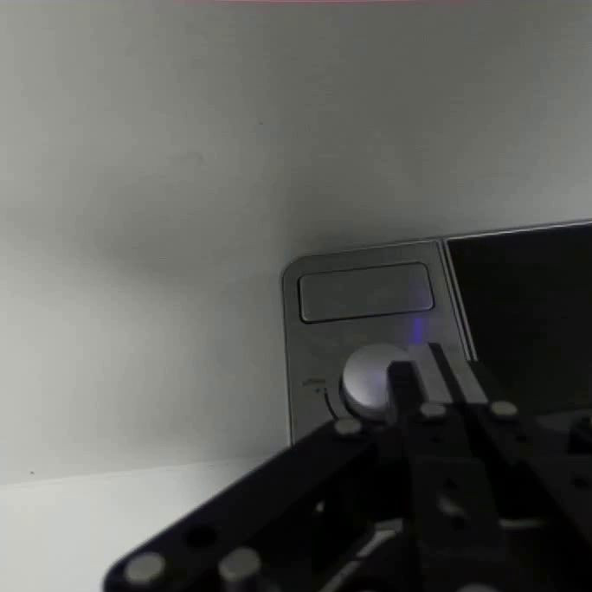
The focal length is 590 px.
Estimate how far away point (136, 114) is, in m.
0.22
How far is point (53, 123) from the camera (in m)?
0.22
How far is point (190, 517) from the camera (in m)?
0.10
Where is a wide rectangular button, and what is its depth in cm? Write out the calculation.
Location: (365, 292)
Opposite edges: (299, 299), (431, 285)
Size in pixels = sqrt((431 - 299)**2 + (299 - 285)**2) = 133 px
Physical size ~ 6.0 cm
Depth = focal length * physical size / size in pixels = 590 * 6.0 / 133 = 26.6 cm
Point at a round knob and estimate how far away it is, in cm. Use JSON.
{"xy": [367, 376], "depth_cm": 23.0}
